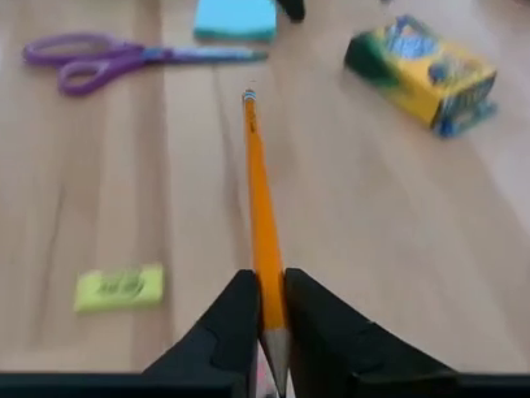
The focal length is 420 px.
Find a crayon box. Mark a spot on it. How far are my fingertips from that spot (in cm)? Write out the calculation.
Where the fingertips would meet: at (267, 286), depth ≈ 10.9 cm
Crayon box: at (430, 76), depth ≈ 32.5 cm
Forward = object depth - fingertip depth = 32.5 - 10.9 = 21.6 cm
Right of the fingertips ≈ 14.8 cm
Down from the fingertips ≈ -12.6 cm
Distance = √(forward² + right² + down²) = √(21.6² + 14.8² + (-12.6)²) = 29.1 cm
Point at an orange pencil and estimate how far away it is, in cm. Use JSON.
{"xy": [274, 337], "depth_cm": 8.9}
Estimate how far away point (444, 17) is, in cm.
43.5
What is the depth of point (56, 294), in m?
0.236
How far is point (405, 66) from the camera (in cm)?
33.1
